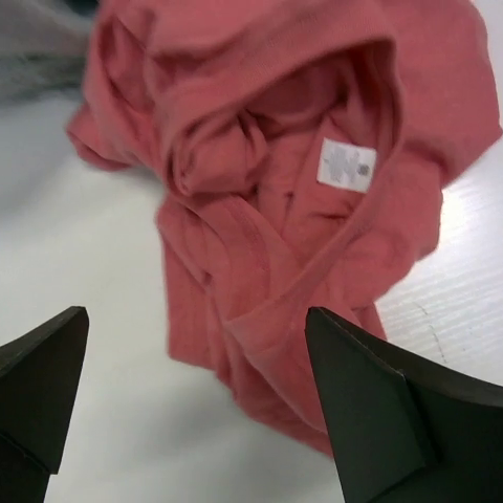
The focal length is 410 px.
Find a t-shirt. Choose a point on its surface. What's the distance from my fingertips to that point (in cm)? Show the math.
Where the fingertips would meet: pixel (195, 316), depth ≈ 14.9 cm
T-shirt: pixel (280, 210), depth ≈ 23.7 cm
Forward = object depth − fingertip depth = 23.7 − 14.9 = 8.8 cm
Right of the fingertips ≈ 4.7 cm
Down from the fingertips ≈ -4.8 cm
Distance = √(forward² + right² + down²) = √(8.8² + 4.7² + (-4.8)²) = 11.1 cm
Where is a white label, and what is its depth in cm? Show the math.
Position in the image: (346, 165)
Edges: (341, 189), (351, 145)
Size in the image = √((351 − 341)² + (189 − 145)²) = 45 px
Physical size ≈ 2.5 cm
Depth = focal length × physical size ÷ size in the image = 410 × 2.5 ÷ 45 = 22.8 cm
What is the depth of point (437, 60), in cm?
22.1
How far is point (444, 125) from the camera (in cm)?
22.2
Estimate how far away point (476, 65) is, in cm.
22.7
